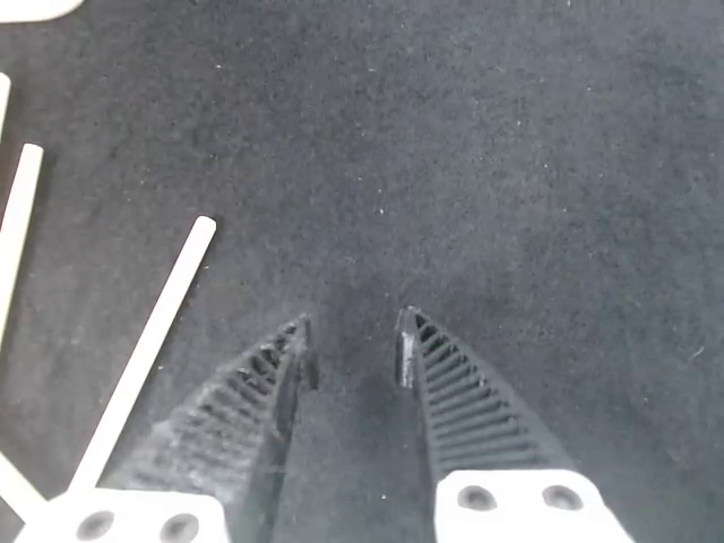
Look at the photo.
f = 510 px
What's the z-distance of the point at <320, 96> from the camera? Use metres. 0.161 metres
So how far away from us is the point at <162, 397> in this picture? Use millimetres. 148 millimetres
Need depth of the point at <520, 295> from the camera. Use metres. 0.154 metres
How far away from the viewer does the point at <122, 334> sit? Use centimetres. 15.0 centimetres
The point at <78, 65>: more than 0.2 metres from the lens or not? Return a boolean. False
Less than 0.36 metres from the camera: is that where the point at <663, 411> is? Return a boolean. True
